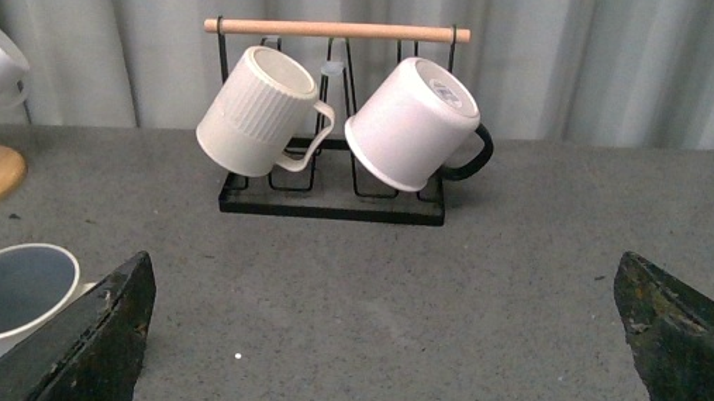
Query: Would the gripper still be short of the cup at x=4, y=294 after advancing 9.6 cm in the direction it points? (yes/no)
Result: Yes.
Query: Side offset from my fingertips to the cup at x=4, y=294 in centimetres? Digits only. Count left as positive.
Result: 22.9
